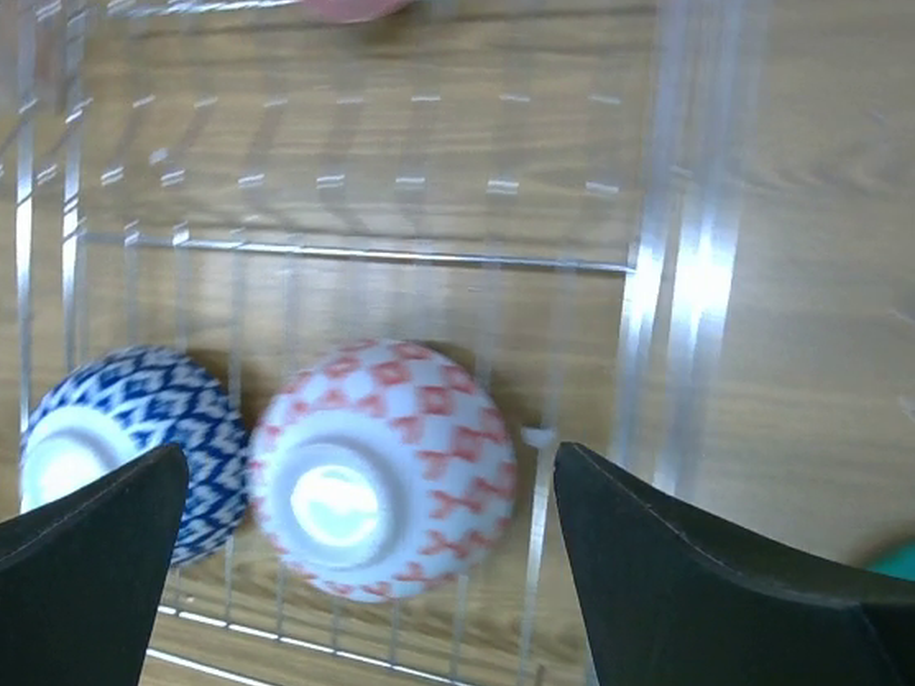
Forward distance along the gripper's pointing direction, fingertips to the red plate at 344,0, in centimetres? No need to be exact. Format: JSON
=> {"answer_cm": 20}
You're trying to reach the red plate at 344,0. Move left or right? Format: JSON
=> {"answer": "left"}
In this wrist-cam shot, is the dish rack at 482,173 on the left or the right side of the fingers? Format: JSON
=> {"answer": "right"}
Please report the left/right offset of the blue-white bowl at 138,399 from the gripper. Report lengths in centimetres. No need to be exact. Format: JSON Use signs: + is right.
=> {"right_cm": -11}
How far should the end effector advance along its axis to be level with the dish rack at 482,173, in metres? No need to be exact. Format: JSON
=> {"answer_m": 0.18}
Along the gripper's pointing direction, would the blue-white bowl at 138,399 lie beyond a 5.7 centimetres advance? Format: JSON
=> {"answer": true}
